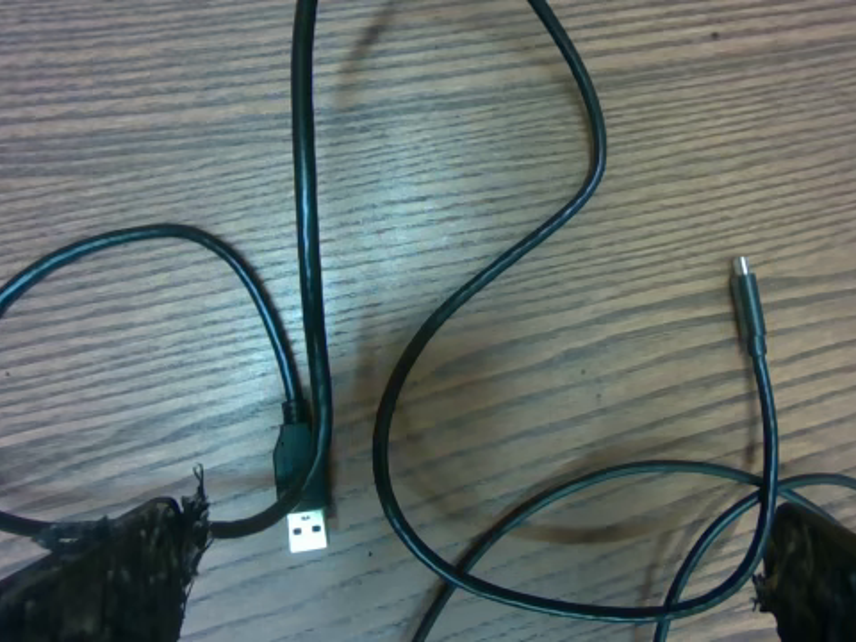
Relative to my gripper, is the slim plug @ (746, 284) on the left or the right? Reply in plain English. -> For the slim plug @ (746, 284), it's right.
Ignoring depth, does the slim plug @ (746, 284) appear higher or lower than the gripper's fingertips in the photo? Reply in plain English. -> The slim plug @ (746, 284) is higher in the photo.
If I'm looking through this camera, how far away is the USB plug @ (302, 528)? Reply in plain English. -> It's about 0.184 m away.
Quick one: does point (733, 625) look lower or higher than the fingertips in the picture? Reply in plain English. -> In the picture, point (733, 625) appears lower than the fingertips.
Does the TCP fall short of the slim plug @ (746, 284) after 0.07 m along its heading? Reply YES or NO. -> YES.
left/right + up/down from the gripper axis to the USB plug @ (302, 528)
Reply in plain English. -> Move the gripper 0.059 m to the left and 0.067 m down.
